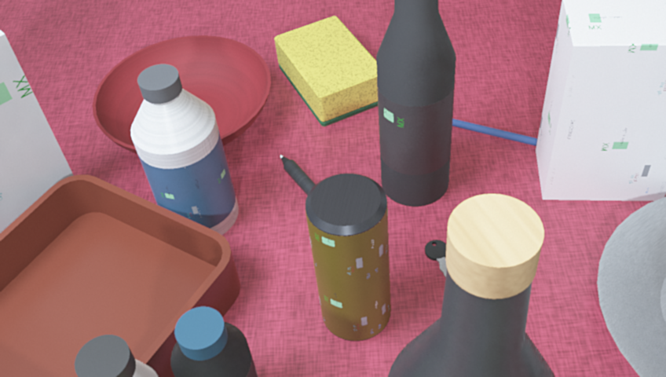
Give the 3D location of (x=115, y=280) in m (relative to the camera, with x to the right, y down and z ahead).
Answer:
(-0.179, 0.075, 0.607)

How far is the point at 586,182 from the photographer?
2.013 ft

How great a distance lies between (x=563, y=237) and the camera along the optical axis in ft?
1.986

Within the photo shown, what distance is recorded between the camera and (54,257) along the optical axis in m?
0.628

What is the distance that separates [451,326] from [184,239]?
1.241 feet

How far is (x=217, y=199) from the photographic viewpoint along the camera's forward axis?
1.988 feet

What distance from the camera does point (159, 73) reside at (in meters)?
0.542

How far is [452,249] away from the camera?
0.235 meters

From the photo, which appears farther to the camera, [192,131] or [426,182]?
[426,182]

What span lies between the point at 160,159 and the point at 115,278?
0.119 metres

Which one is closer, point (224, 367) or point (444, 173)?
point (224, 367)

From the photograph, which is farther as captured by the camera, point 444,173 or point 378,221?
point 444,173

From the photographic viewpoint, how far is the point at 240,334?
0.478 metres

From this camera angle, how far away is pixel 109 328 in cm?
57.6

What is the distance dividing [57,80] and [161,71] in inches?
12.12

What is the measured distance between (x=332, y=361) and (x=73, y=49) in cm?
49.9

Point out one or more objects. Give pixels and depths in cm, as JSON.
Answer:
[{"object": "bottle", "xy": [183, 151], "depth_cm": 55.4}, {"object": "key", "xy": [437, 254], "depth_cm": 60.0}, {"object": "pen", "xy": [495, 132], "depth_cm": 68.5}, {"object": "sponge", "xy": [328, 70], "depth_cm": 71.1}]

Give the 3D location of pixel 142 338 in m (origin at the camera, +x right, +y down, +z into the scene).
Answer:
(-0.146, 0.115, 0.567)
